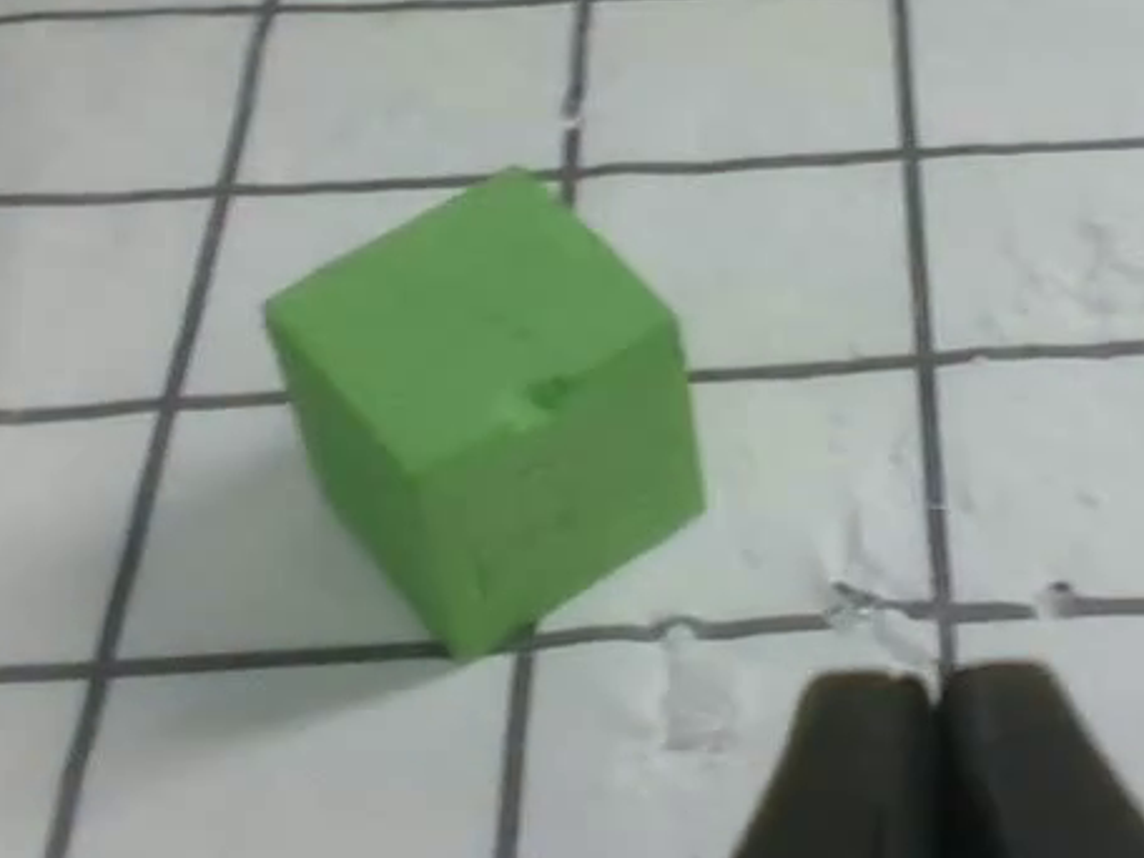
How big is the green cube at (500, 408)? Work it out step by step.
True size ≈ 4.8 cm
Opposite edges: (388, 235), (608, 574)
Apparent size = √((608 − 388)² + (574 − 235)²) = 404 px
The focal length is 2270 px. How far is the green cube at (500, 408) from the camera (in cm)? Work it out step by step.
Depth = focal length × true size ÷ apparent size = 2270 × 4.8 ÷ 404 = 27.0 cm
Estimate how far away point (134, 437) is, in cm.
29.3
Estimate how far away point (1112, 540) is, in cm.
27.4
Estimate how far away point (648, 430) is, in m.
0.260
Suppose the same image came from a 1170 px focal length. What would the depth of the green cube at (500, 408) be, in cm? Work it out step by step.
Depth = focal length × true size ÷ apparent size = 1170 × 4.8 ÷ 404 = 13.9 cm
